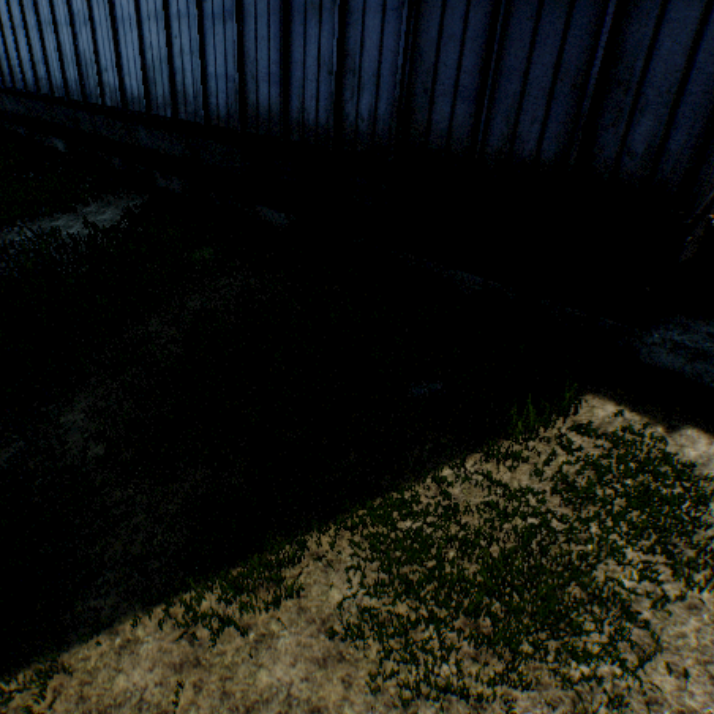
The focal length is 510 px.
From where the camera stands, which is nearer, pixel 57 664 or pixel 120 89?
pixel 57 664

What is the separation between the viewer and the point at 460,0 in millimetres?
7001

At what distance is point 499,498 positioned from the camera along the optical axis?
626cm

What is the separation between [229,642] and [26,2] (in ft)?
71.1

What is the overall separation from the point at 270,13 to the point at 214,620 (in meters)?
10.2

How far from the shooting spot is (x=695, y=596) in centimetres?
544

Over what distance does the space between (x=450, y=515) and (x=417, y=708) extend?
1850 millimetres

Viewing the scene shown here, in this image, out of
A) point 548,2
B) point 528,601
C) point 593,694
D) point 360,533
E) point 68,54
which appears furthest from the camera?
point 68,54

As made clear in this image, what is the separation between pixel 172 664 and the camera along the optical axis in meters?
5.10

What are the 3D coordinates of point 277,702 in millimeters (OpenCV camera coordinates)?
(-776, 3107, 4860)

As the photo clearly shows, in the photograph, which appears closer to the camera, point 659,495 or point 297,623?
point 297,623

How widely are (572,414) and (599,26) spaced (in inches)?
190

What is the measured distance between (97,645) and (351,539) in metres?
2.85

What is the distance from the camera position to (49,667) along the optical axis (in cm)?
509

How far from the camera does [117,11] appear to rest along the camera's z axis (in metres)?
12.4

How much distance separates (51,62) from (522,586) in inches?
824

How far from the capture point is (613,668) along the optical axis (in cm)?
502

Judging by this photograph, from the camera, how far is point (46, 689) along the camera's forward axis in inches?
194

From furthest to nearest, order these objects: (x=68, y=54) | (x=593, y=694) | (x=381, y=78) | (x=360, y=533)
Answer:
1. (x=68, y=54)
2. (x=381, y=78)
3. (x=360, y=533)
4. (x=593, y=694)

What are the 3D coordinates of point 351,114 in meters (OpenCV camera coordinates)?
(-0.15, -4.46, 8.89)

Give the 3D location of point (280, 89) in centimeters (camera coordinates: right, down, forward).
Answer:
(-158, -541, 959)

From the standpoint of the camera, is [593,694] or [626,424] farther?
[626,424]

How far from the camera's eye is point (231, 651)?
5166mm
